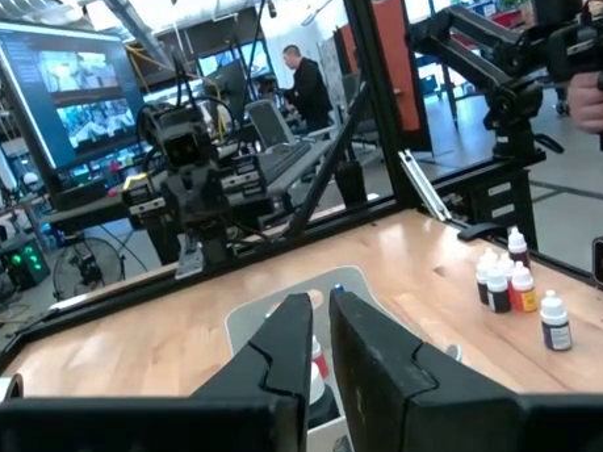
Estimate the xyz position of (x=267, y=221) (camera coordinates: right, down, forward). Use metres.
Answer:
(-0.079, -0.011, 0.968)

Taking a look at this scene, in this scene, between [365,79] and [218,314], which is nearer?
[218,314]

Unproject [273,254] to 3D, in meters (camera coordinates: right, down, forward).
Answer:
(-0.050, 0.050, 0.762)

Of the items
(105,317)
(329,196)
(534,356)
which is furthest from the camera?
(329,196)

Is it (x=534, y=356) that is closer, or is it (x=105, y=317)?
(x=534, y=356)

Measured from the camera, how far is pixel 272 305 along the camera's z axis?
0.419m

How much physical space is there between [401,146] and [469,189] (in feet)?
0.531

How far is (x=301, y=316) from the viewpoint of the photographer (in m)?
0.089

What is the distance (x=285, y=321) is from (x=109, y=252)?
342.7cm

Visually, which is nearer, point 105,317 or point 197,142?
point 197,142

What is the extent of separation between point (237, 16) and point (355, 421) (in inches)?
196.67

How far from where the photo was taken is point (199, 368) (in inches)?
18.89

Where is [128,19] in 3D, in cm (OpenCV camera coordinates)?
(-171.5, -204.6, 409.1)

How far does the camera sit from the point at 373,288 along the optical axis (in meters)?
0.547

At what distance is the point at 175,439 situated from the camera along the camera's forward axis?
0.036 m

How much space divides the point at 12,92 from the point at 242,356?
1.285m

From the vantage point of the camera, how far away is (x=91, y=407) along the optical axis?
34mm

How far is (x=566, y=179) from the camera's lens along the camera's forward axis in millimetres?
3001

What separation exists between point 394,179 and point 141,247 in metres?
2.906

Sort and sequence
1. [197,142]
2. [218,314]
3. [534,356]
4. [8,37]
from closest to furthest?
[534,356] < [197,142] < [218,314] < [8,37]

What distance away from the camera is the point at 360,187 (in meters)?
0.853

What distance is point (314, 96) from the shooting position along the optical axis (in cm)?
390.0

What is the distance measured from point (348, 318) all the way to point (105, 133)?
4.880 ft
